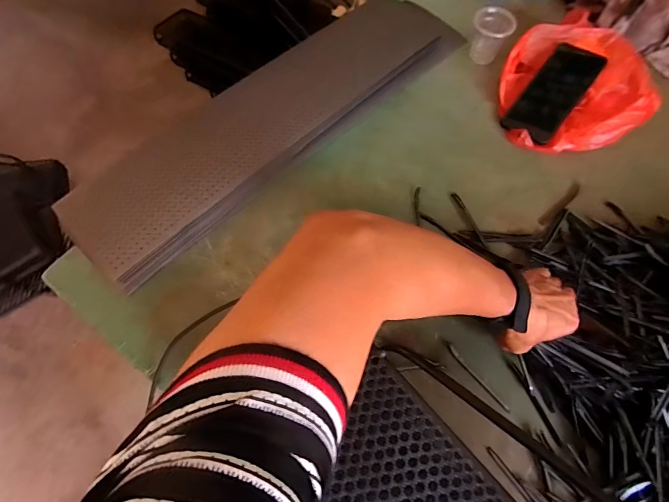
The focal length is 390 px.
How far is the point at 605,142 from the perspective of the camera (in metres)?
0.561

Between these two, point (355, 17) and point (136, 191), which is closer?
point (136, 191)

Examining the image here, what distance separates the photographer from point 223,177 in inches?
19.79

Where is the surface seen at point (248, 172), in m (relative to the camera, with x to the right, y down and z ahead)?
(-0.111, -0.101, 0.510)

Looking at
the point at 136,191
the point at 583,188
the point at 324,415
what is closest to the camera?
the point at 324,415

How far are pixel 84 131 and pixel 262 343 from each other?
1396mm

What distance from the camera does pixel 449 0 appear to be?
69.4 centimetres

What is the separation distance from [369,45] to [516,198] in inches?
12.80

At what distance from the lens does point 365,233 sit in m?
0.219

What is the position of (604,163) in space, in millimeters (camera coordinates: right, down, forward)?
(392, -127, 561)

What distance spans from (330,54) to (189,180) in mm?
291

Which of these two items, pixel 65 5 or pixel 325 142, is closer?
pixel 325 142

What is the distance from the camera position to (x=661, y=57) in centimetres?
61.6

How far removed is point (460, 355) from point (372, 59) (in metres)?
0.450

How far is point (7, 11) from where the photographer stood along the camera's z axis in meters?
1.577

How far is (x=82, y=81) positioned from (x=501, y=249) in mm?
1542

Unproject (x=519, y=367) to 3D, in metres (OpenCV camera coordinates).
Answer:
(0.210, 0.131, 0.435)

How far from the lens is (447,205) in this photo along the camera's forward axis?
0.535 m

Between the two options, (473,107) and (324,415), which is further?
(473,107)

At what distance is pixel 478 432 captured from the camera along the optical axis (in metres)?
0.422

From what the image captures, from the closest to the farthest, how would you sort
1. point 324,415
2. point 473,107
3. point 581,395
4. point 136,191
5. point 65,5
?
point 324,415
point 581,395
point 136,191
point 473,107
point 65,5

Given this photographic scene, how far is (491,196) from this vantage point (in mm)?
539

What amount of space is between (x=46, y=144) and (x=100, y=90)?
276mm
